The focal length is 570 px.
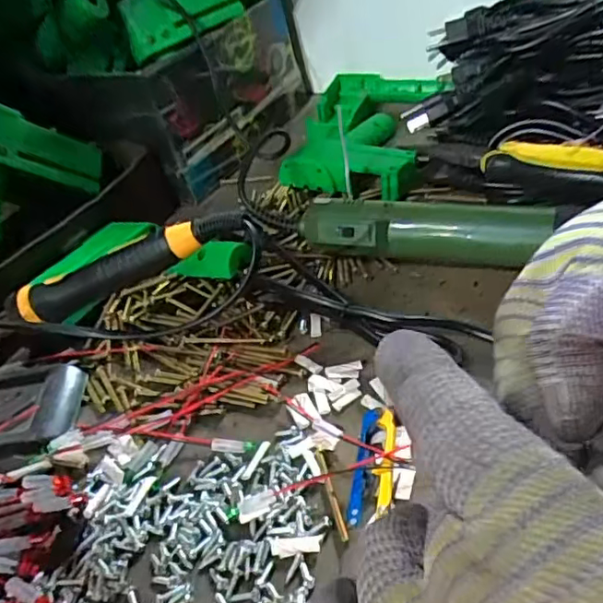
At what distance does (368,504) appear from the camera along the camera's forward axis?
0.273 m

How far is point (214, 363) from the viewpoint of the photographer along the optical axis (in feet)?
1.223

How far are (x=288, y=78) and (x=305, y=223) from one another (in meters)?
0.300

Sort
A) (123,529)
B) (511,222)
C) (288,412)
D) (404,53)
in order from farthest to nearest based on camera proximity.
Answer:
(404,53) > (511,222) > (288,412) > (123,529)

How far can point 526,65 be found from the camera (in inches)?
18.30

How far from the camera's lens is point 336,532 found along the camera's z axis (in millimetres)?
264

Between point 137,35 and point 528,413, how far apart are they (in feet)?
1.704

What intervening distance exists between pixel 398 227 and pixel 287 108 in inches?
13.71

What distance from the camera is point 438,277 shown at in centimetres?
39.9

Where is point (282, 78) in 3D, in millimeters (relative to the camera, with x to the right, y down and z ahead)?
(-17, -239, 647)

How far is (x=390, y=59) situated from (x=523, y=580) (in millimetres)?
757

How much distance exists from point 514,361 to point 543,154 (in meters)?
0.311

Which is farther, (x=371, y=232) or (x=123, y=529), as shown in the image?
(x=371, y=232)

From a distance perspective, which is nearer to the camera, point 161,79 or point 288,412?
point 288,412

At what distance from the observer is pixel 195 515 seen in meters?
0.291

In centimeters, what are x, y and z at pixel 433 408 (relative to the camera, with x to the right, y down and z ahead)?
(3.0, 2.4, 12.3)

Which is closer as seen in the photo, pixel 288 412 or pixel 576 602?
pixel 576 602

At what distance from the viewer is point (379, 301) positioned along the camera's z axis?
15.91 inches

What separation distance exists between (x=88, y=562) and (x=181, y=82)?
399 mm

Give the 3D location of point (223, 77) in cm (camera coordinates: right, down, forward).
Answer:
(-6.8, -20.3, 55.5)

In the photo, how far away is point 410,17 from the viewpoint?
0.646 metres

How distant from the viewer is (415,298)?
0.393 metres

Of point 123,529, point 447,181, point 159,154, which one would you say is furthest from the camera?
point 159,154
